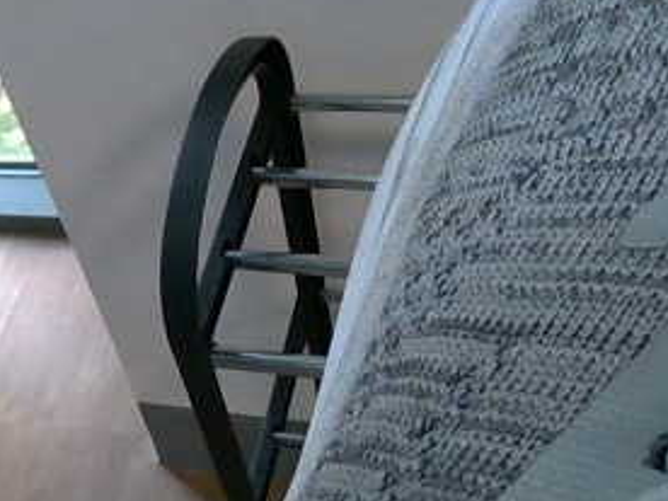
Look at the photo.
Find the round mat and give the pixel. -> This photo doesn't show any round mat.
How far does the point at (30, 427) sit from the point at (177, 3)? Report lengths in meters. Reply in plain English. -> Around 0.683 m, point to point.
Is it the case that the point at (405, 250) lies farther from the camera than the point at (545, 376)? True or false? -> true
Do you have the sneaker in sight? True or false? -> true
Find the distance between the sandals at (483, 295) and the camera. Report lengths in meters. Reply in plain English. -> The camera can't see the sandals from here.
